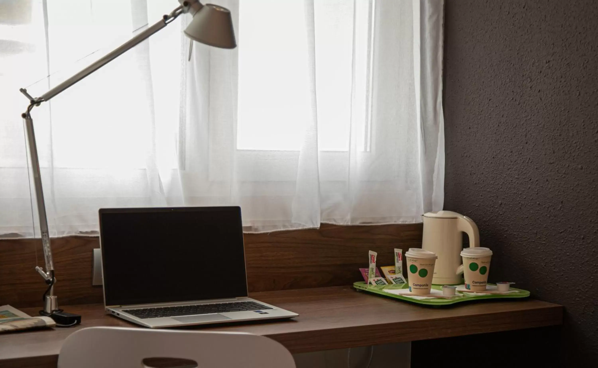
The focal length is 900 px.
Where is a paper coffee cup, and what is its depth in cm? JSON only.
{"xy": [420, 270], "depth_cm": 203.3}
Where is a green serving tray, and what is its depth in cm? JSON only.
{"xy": [435, 300], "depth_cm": 196.9}
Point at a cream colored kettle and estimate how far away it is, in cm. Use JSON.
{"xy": [448, 243], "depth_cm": 219.4}
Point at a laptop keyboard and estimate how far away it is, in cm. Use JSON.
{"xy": [197, 309], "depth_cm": 188.0}
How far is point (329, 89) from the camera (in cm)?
223.9
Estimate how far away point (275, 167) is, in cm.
218.3
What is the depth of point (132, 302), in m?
1.891
